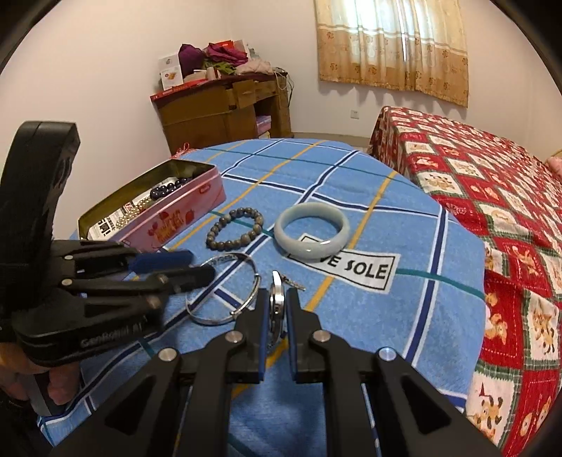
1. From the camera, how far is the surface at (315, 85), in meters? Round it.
roughly 1.68 meters
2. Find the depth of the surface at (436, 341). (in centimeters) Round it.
roughly 9 centimeters
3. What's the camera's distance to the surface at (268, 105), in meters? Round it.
roughly 1.63 meters
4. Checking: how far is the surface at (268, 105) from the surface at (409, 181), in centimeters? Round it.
roughly 179 centimeters
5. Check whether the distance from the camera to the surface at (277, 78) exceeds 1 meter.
yep
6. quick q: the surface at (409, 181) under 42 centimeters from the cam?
yep
